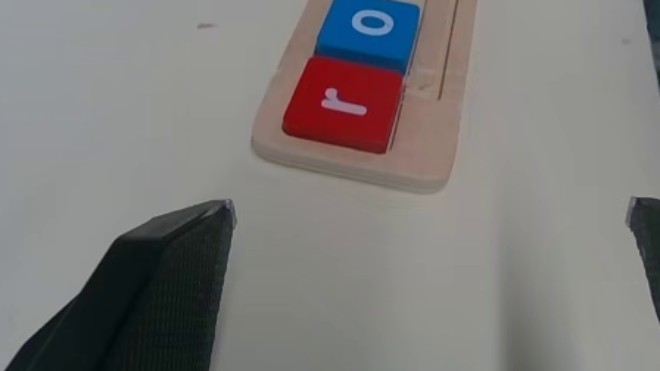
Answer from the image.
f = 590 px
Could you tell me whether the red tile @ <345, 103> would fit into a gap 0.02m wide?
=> no
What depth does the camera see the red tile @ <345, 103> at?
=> 18.5cm
